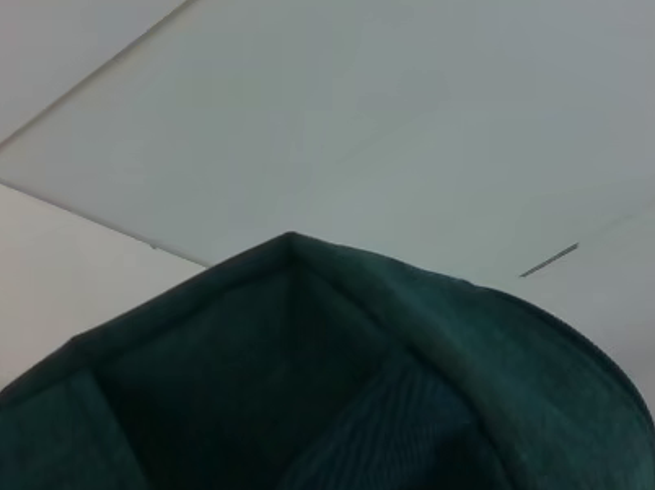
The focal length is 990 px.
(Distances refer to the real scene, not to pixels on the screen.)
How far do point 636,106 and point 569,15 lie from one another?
0.345ft

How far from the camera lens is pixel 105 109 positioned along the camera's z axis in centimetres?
39.9

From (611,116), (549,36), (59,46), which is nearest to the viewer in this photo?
(59,46)

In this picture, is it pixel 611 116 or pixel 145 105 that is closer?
pixel 145 105

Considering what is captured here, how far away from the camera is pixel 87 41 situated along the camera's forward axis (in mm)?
365

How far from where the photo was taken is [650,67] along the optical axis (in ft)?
1.63

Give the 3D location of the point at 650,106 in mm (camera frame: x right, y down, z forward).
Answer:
(173, -74, 530)

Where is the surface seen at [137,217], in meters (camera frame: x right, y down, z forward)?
(-0.090, -0.013, 0.471)

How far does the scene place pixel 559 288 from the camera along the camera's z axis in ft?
2.33

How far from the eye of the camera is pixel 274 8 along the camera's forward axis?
38.0 centimetres

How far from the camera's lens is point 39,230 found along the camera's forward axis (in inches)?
16.82

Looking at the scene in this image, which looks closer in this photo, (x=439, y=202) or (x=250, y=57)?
(x=250, y=57)

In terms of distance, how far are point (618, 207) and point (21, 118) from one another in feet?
1.26

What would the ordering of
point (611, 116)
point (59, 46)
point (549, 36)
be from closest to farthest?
point (59, 46), point (549, 36), point (611, 116)

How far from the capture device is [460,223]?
0.58 meters

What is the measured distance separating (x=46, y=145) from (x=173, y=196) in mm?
75

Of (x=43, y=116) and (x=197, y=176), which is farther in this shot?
(x=197, y=176)

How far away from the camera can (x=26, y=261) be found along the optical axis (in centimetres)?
40.9

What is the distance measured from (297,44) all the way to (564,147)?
7.85 inches

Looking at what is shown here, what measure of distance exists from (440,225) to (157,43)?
246 mm

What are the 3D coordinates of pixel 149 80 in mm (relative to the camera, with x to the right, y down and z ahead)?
(-71, -66, 392)

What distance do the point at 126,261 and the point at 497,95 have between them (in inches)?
7.67

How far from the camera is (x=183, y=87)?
0.40 metres
